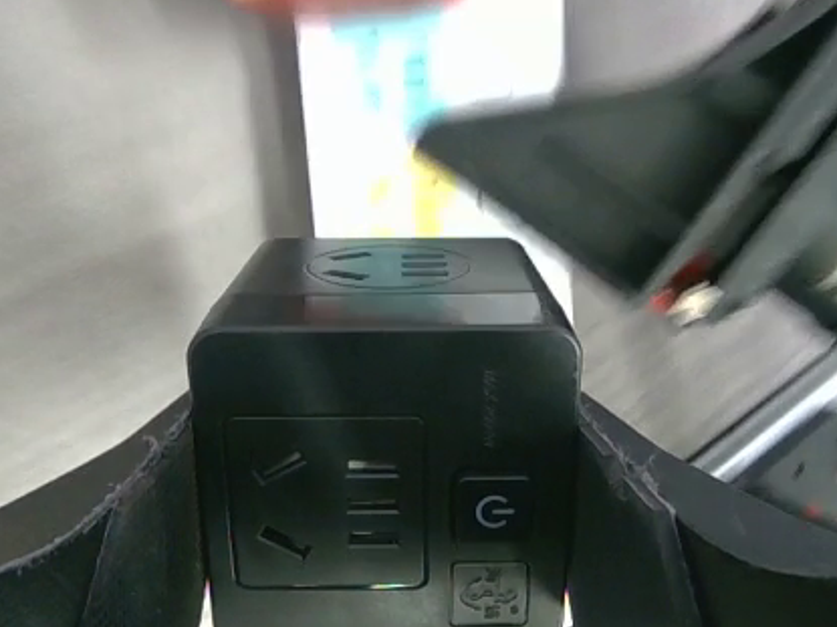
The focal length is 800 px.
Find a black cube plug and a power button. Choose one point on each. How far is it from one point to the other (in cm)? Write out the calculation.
Black cube plug: at (386, 386), depth ≈ 11.6 cm
Power button: at (495, 505), depth ≈ 12.1 cm
Offset in the image plane ≈ 2.5 cm
Depth offset = 12.1 - 11.6 = 0.5 cm
Distance = √(offset in the image plane² + depth offset²) = √(2.5² + 0.5²) = 2.5 cm
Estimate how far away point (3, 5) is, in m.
0.221
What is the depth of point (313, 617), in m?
0.126
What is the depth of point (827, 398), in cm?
43.7
